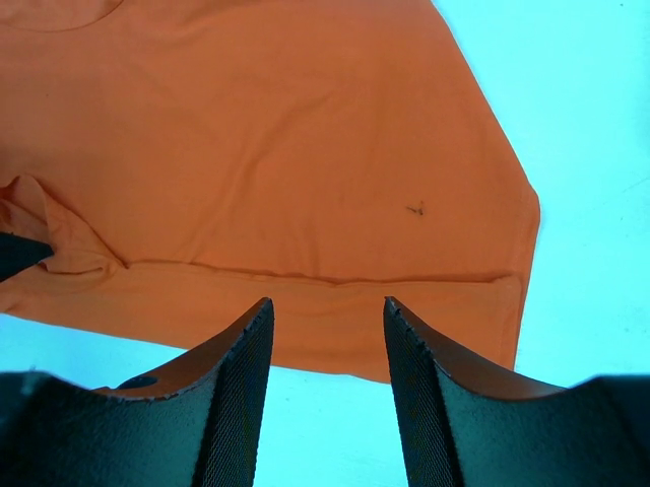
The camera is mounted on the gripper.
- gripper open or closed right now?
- open
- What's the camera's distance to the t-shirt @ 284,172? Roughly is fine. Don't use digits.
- thirty-six centimetres
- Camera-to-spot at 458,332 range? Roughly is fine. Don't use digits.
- thirty-five centimetres
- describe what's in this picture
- An orange garment, probably a shirt, is spread out on a bright cyan surface, with two dark gripper fingers reaching in from the bottom edge and another dark pointed shape at the left edge.
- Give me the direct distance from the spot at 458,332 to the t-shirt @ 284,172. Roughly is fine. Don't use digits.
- twenty-one centimetres
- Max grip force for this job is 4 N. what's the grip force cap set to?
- 4 N
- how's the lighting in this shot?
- bright, with a strong cyan tint
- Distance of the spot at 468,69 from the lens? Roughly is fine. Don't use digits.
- thirty-two centimetres
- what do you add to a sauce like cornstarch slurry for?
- to thicken it
